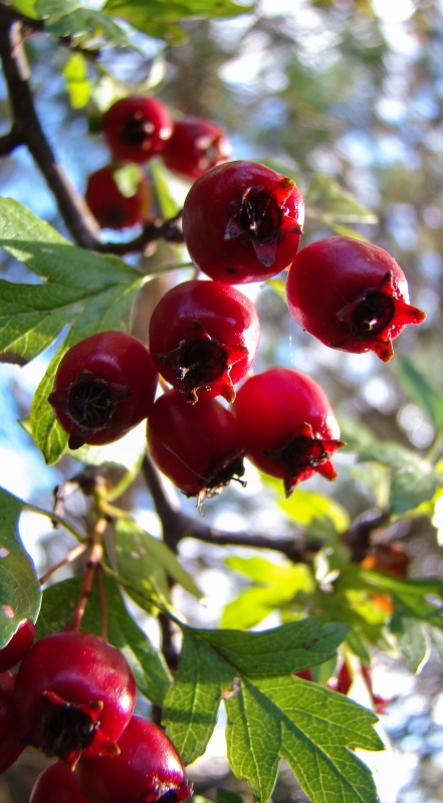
Prompt: Report the depth difference of the serrated green leaf at pixel (x=116, y=631) with respect to the dark red fruit at pixel (x=350, y=295). In centimetres, please. Round it.
Response: 2 cm, approximately.

Prompt: depth from camera for the cluster of red berry at pixel (x=230, y=327)
In centimetres, please. Round it.
Response: 10 cm, roughly.

Prompt: What distance is the spot at (x=299, y=253) from the camera at? In centimetres, please. Round it.
Response: That's 10 cm.

Prompt: From the camera, how far is the branch at pixel (x=208, y=533)? In centimetres, please. Round it.
Response: It's about 15 cm away.

Prompt: Could you estimate how far the spot at (x=107, y=288) is from the camera? In centimetres, please. Round it.
Response: It's roughly 12 cm from the lens.

Prompt: Give the 3D distance separating the branch at pixel (x=208, y=533) and the serrated green leaf at pixel (x=116, y=631). In centimetres, please. Round it.
Response: Straight line: 3 cm.

Prompt: depth from camera for the spot at (x=12, y=303)
In centimetres, please. Round it.
Response: Depth: 11 cm.

